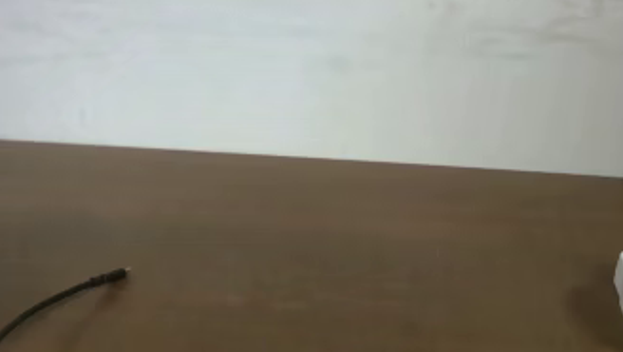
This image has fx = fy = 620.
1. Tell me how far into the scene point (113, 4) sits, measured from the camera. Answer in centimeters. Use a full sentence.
Along the camera's viewing axis, point (113, 4) is 61.9 cm out.
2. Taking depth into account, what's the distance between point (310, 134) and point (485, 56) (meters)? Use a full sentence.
Measured in 3D, the distance from point (310, 134) to point (485, 56) is 0.188 m.
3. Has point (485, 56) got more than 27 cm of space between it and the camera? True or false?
True
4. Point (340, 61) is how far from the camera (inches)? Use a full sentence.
Relative to the camera, point (340, 61) sits at a depth of 23.7 in.
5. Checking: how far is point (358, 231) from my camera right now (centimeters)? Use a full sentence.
The range from the camera to point (358, 231) is 50.4 cm.
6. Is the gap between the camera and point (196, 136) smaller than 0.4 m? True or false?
False
